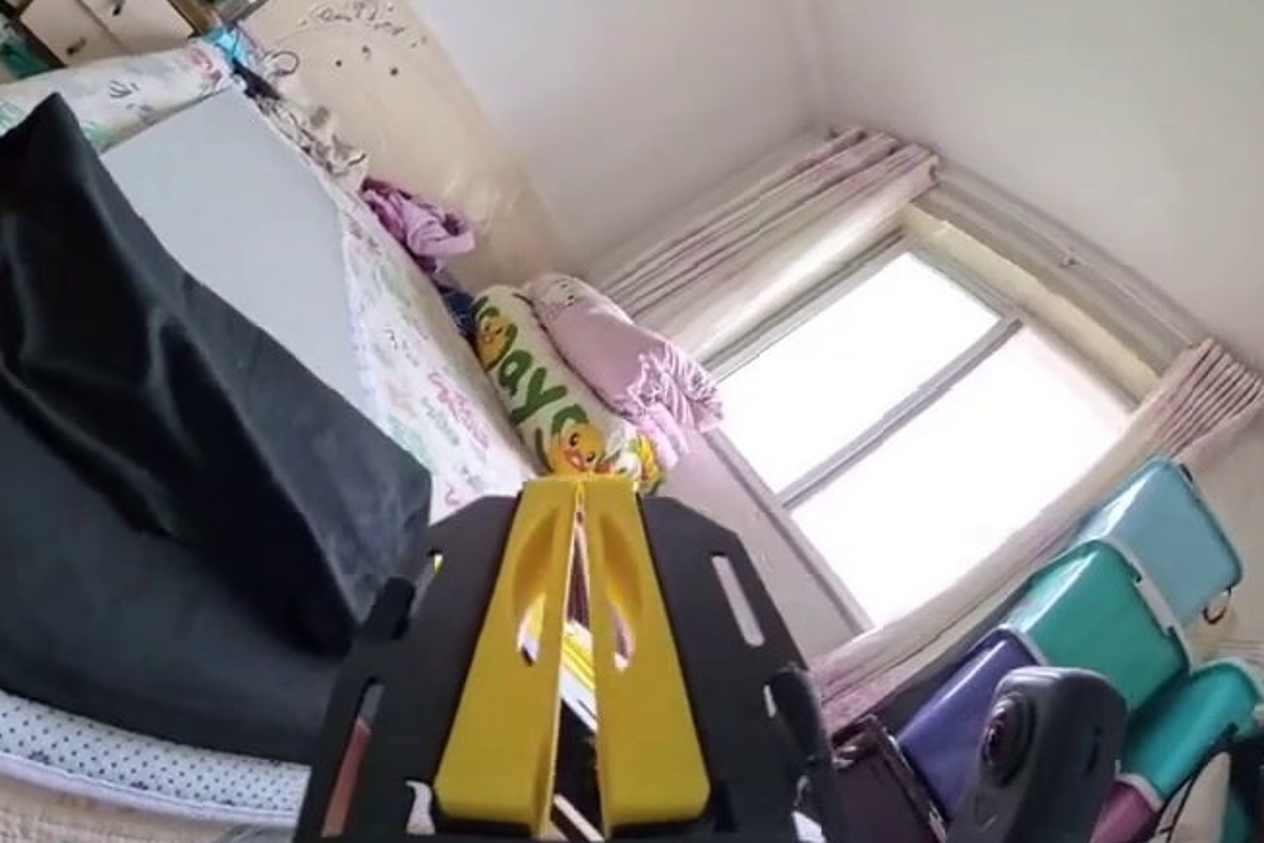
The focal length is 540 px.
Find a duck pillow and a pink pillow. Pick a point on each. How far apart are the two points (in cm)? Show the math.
Duck pillow: pixel (551, 408), depth ≈ 156.2 cm
Pink pillow: pixel (629, 370), depth ≈ 149.6 cm
Gap across the image ≈ 24.2 cm
Depth gap = 156.2 - 149.6 = 6.6 cm
Distance = √(gap across the image² + depth gap²) = √(24.2² + 6.6²) = 25.1 cm
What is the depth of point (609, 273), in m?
2.594
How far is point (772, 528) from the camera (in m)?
1.794
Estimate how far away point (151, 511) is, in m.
0.237
